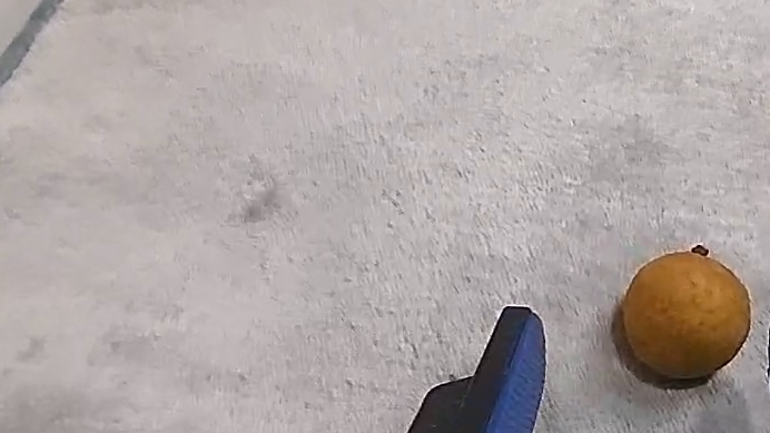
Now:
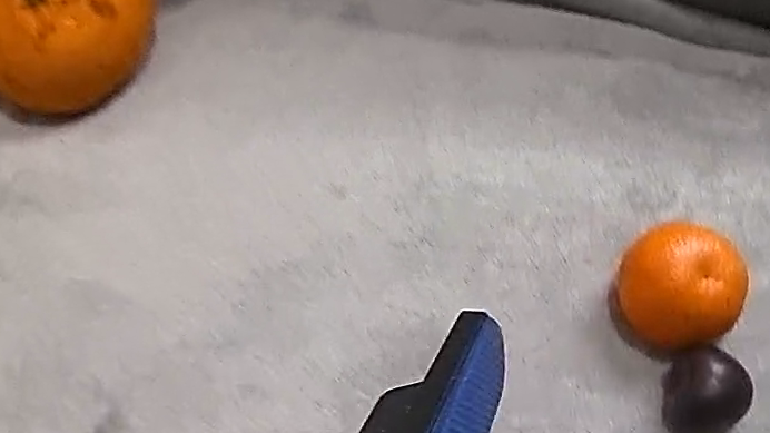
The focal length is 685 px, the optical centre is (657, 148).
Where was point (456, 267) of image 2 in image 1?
[655, 77]
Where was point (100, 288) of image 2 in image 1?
[266, 72]
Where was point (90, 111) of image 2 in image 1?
out of view
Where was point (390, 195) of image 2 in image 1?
[585, 8]
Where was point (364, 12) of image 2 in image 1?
out of view
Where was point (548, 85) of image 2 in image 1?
out of view
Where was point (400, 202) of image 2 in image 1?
[596, 14]
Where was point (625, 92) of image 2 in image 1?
out of view
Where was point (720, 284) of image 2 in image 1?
out of view
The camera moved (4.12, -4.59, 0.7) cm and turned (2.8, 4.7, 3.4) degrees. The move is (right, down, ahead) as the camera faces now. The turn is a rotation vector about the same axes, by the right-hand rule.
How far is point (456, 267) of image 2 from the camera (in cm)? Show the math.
In image 1: (655, 77)
Lens distortion: too large to triangulate
Estimated depth ≈ 19.2 cm
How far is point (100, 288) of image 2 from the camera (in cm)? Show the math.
In image 1: (266, 72)
Lens distortion: too large to triangulate
Estimated depth ≈ 14.4 cm
